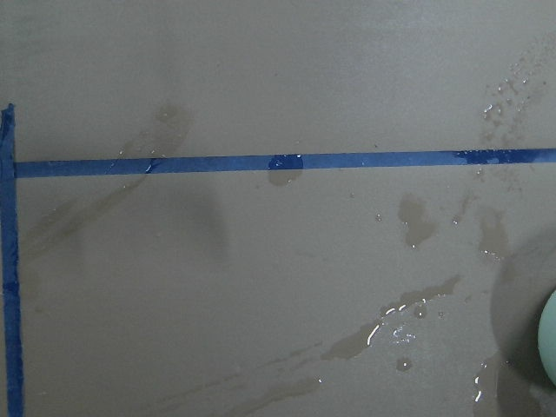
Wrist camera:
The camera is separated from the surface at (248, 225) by 268 millimetres.
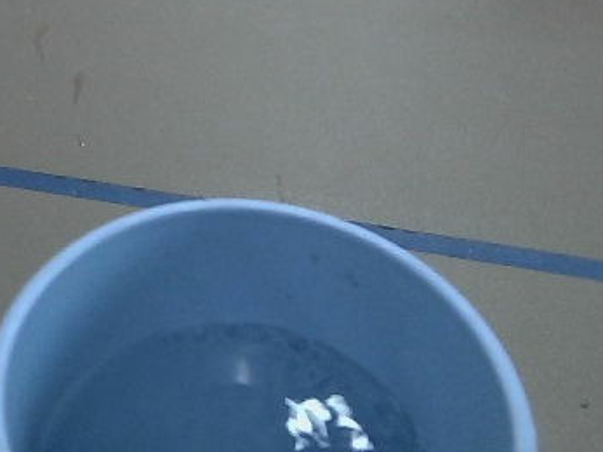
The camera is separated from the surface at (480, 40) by 409 millimetres.
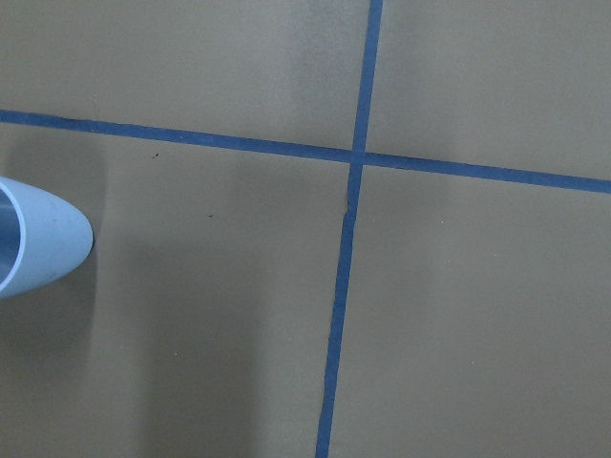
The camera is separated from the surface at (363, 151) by 351 millimetres.
